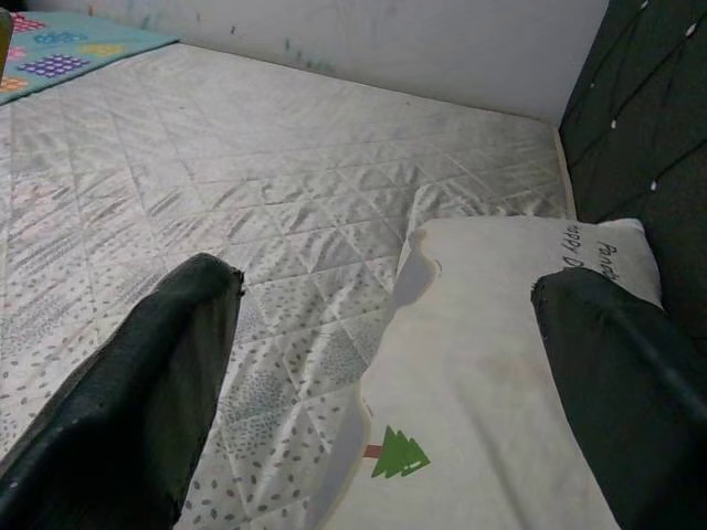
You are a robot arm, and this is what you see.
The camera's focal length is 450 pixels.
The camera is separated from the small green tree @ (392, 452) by 36.0 centimetres.
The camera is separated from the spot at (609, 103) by 89.5 centimetres.
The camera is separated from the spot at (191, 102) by 111.6 centimetres.
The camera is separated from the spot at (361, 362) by 58.5 centimetres.
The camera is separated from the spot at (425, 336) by 43.9 centimetres.
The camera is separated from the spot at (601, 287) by 8.6 centimetres.
